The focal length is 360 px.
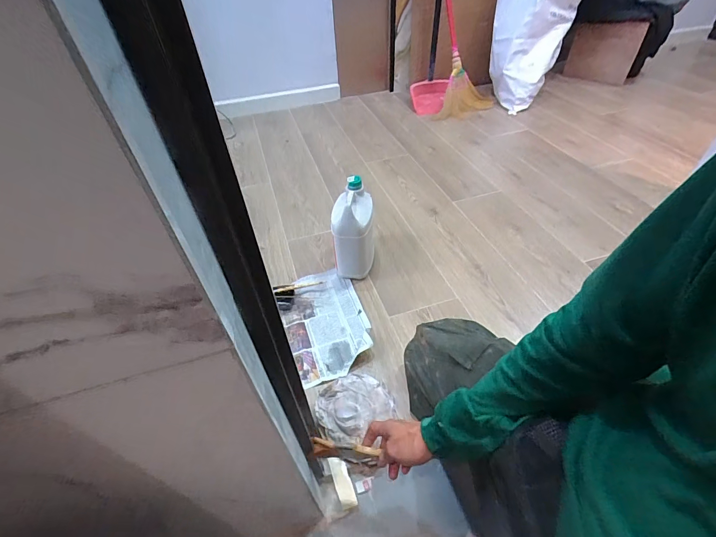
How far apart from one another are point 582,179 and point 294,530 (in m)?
1.502

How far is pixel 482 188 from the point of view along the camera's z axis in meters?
1.438

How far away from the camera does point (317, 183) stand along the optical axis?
1.503m

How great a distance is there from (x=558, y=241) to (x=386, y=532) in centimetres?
98.4

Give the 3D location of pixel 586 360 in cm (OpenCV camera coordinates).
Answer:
(24.6, 9.8, 38.2)

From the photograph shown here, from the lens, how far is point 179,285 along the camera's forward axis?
205 millimetres

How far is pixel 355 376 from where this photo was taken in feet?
2.758

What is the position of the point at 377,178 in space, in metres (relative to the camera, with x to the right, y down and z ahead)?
(0.086, -0.388, 1.540)

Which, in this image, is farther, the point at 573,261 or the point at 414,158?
the point at 414,158

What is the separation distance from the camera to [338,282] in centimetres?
106.4

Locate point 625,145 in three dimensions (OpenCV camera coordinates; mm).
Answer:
(1237, -570, 1643)

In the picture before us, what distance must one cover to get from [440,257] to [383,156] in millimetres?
743

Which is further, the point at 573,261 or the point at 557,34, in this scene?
the point at 557,34

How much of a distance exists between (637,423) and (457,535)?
43.8cm

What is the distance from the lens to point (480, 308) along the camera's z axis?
0.973 meters

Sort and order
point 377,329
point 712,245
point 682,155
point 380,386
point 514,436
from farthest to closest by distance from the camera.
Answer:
point 682,155 > point 377,329 > point 380,386 > point 514,436 > point 712,245

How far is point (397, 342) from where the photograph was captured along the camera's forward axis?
909 mm

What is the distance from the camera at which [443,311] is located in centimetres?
98.9

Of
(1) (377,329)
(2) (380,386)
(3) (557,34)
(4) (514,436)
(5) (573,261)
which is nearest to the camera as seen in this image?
(4) (514,436)

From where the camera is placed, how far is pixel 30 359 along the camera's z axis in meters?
0.207

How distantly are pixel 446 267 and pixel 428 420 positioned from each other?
68.7cm

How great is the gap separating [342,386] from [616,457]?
56.2 cm

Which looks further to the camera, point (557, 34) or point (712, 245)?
point (557, 34)
